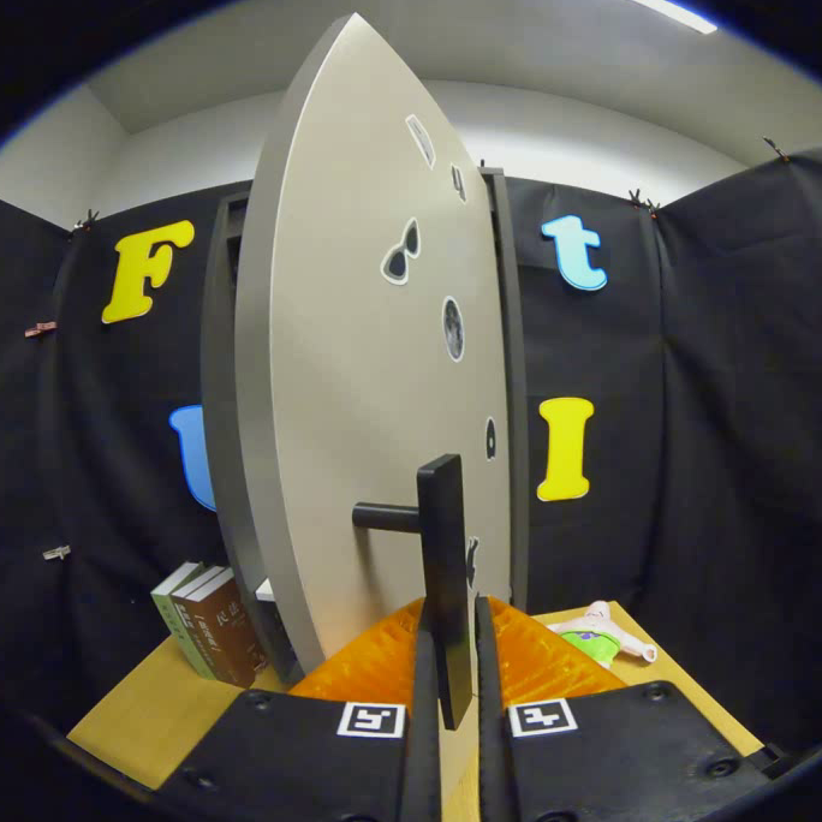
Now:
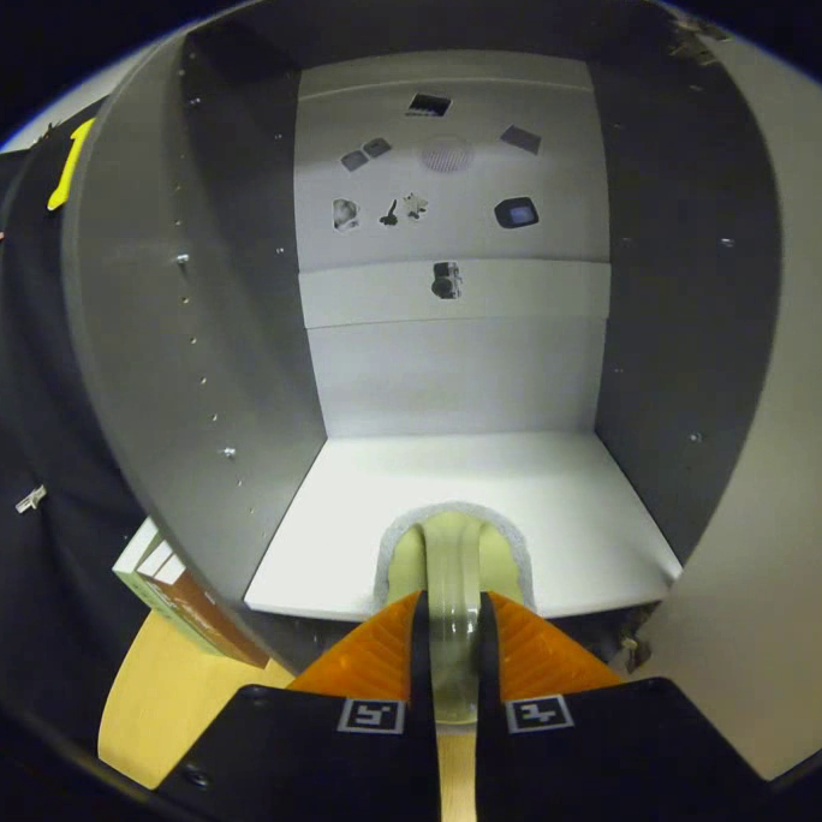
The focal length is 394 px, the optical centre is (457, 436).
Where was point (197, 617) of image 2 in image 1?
[207, 633]
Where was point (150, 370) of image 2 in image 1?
[232, 468]
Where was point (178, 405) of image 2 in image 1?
[241, 487]
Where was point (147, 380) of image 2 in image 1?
[230, 472]
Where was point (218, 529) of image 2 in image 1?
[249, 552]
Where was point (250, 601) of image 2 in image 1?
[258, 596]
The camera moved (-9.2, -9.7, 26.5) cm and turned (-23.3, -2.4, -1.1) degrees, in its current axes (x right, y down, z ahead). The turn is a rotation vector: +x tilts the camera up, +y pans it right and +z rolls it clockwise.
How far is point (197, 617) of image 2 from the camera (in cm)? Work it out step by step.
Same point in image 1: (207, 633)
Lens distortion: too large to triangulate
Depth by eye: about 34.4 cm
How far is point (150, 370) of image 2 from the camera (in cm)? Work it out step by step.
Same point in image 1: (232, 468)
Lens distortion: too large to triangulate
Depth by eye: about 17.4 cm
